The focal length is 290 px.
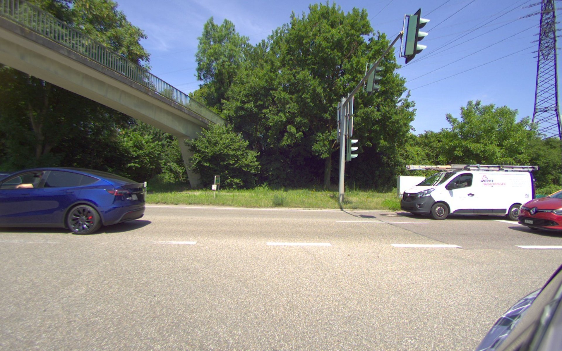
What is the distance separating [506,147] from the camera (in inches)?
919

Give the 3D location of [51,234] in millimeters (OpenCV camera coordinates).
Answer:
(-5377, 1424, 6918)

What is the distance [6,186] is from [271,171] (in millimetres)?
17766

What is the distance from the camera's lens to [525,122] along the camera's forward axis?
77.5 feet

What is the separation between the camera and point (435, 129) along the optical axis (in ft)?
99.3

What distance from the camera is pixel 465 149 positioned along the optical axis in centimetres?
2605

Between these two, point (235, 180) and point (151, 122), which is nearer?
point (151, 122)

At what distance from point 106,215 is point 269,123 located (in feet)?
51.2

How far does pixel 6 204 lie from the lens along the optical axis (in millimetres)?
6999

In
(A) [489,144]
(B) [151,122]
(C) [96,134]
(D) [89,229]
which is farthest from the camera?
(C) [96,134]

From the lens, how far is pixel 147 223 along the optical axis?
8.75m

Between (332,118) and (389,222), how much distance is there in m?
14.7

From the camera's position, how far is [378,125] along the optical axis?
21833mm

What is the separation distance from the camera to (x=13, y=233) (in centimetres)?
693

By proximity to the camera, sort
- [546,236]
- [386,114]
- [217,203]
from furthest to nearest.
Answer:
[386,114] > [217,203] > [546,236]

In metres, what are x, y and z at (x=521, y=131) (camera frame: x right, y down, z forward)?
(19.01, -3.04, 22.66)

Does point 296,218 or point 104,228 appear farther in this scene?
point 296,218

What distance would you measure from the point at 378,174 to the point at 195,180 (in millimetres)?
15930

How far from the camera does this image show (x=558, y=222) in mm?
7922

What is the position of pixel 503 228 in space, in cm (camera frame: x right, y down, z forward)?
(703, 167, 904)

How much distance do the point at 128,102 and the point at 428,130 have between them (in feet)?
86.8

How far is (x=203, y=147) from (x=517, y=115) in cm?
2499

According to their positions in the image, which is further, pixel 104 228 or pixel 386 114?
pixel 386 114
